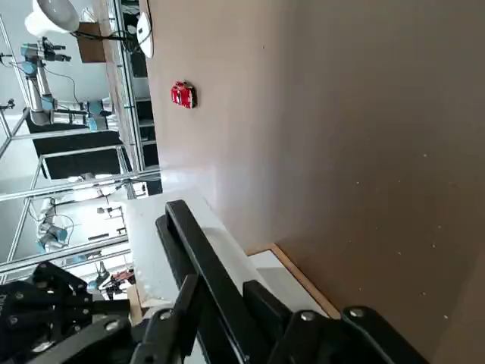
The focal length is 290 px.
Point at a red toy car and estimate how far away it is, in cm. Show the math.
Pixel: (183, 91)
Endpoints: (183, 82), (183, 106)
Size in pixels = 106 - 82 = 24 px
Real size ≈ 5.7 cm
Distance = focal length * real size / size in pixels = 290 * 5.7 / 24 = 68.9 cm
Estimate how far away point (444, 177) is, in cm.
19.0
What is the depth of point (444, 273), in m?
0.203
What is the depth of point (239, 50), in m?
0.415
